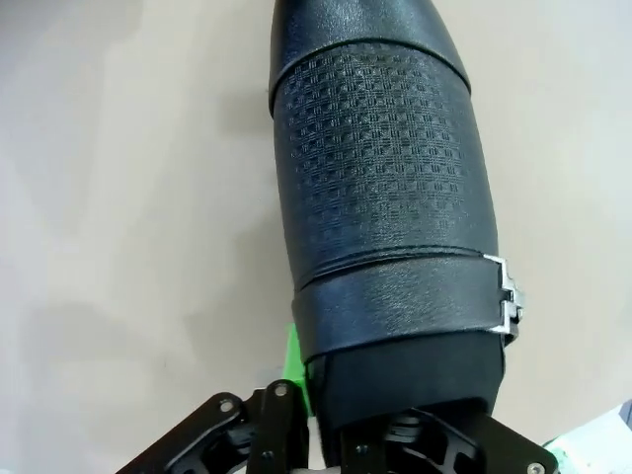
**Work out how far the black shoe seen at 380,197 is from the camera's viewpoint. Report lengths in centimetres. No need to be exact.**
9 centimetres

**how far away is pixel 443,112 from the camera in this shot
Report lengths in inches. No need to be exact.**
4 inches

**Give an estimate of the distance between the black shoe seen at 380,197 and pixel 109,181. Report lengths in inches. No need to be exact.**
5 inches

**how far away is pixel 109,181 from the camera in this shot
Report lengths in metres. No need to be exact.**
0.15 metres

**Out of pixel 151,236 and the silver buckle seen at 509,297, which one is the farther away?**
pixel 151,236

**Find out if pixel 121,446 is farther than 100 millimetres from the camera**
yes

